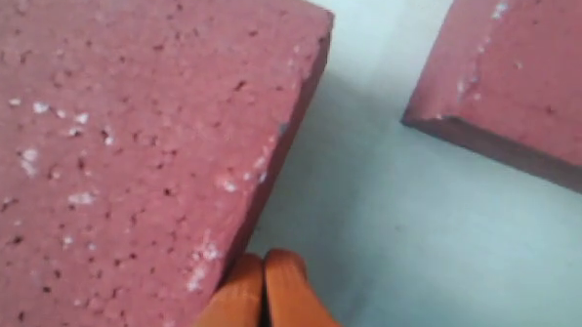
The paved brick @ [514, 63]: offset from the fingertips, in the hand frame?
2.1 inches to the right, 2.2 inches up and 0.2 inches forward.
